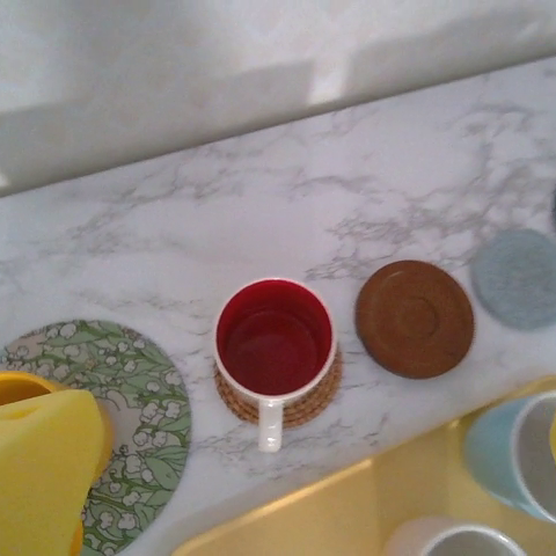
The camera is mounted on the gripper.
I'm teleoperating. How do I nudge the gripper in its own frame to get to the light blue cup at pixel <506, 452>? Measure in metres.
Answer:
0.115 m right, 0.166 m down and 0.128 m forward, relative to the hand.
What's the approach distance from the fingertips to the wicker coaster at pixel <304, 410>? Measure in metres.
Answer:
Something like 0.198 m.
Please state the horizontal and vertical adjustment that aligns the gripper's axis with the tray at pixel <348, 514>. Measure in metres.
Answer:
0.017 m right and 0.258 m down.
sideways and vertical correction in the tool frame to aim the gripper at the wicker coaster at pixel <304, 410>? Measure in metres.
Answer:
The alignment correction needed for the wicker coaster at pixel <304, 410> in the gripper's frame is 0.019 m left and 0.204 m down.
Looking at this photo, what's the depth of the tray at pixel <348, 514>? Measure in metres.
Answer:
Its depth is about 0.347 m.
